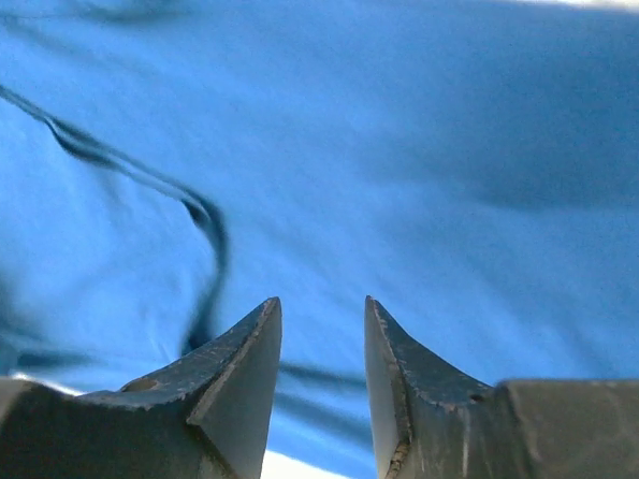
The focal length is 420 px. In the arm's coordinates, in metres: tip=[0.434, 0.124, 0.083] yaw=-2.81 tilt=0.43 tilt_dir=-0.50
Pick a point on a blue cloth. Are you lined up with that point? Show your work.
Blue cloth: pixel (452, 160)
Spot straight below the gripper: (366, 227)
Error right in the picture ≈ 0.035 m
Error up in the picture ≈ 0.037 m
Picture right, in the arm's axes = (cos(yaw), sin(yaw)) = (cos(-2.81), sin(-2.81)) = (-0.946, -0.326)
Picture up, in the arm's axes = (-sin(yaw), cos(yaw)) = (0.326, -0.946)
Move = error right × picture right + error up × picture up = 0.035 × (-0.946, -0.326) + 0.037 × (0.326, -0.946) = (-0.021, -0.046) m
Goal = tip + move = (0.434, 0.124) + (-0.021, -0.046) = (0.413, 0.078) m
Length of the move = √((-0.021)² + (-0.046)²) = 0.051 m
Lined up (within 0.02 m)? 0.051 ≥ 0.02, so no
